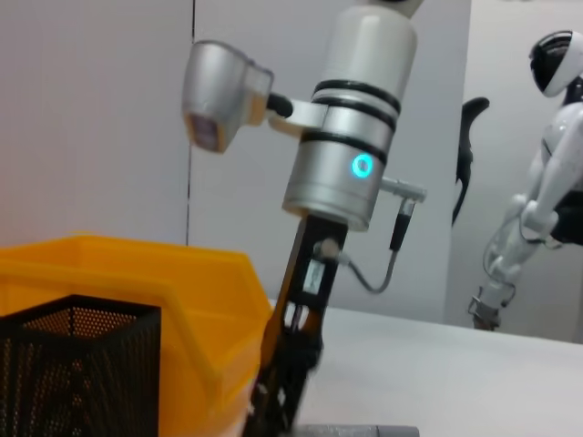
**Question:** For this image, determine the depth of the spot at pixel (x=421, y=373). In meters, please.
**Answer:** 0.575 meters

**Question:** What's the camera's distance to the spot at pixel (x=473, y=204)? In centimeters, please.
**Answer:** 243.9 centimeters

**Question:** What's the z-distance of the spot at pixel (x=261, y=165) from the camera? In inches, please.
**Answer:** 33.3 inches

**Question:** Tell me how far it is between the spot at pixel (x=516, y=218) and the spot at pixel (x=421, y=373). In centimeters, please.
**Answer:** 142.6 centimeters

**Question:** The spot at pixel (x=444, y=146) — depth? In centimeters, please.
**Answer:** 79.6 centimeters

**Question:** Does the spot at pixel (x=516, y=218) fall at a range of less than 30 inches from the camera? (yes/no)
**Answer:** No

